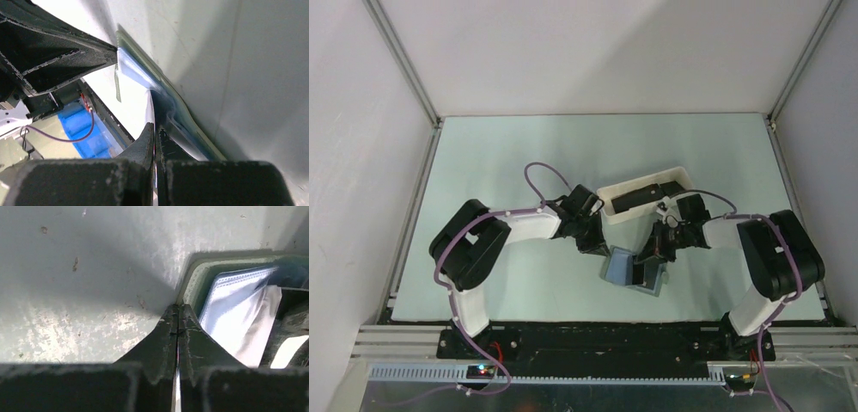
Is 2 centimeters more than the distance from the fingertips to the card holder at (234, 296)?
no
